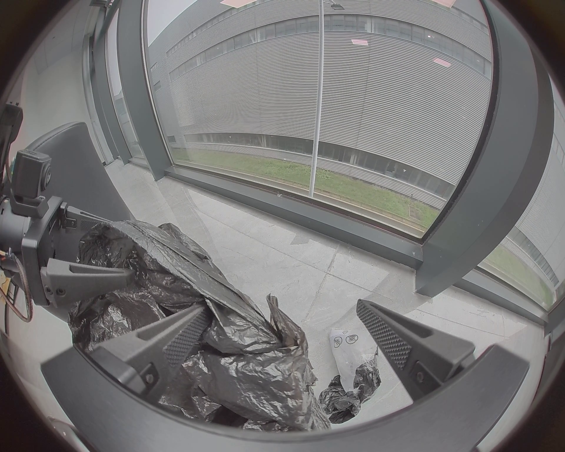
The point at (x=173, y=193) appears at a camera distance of 69 centimeters.
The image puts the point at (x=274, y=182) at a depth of 56 centimeters.
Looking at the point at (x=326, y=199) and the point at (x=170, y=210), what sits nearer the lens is the point at (x=326, y=199).
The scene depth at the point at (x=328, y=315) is 30 centimeters.
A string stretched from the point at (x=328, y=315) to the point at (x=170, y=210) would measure 72 centimeters.
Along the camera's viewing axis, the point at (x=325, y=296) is 34 centimeters out.
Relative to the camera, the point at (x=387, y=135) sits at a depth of 29 centimeters.
